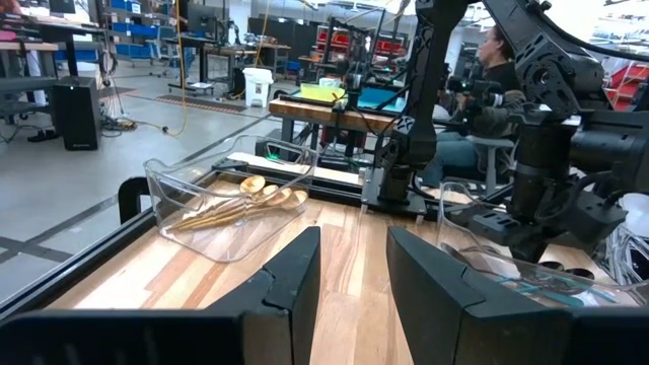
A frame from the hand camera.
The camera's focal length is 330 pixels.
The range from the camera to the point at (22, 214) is 190.8 centimetres.
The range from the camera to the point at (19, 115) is 333.7 centimetres.
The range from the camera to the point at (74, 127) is 290.7 centimetres.
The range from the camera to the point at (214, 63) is 543.0 centimetres.
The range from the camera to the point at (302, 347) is 7.1 centimetres.
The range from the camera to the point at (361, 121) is 164.1 centimetres.
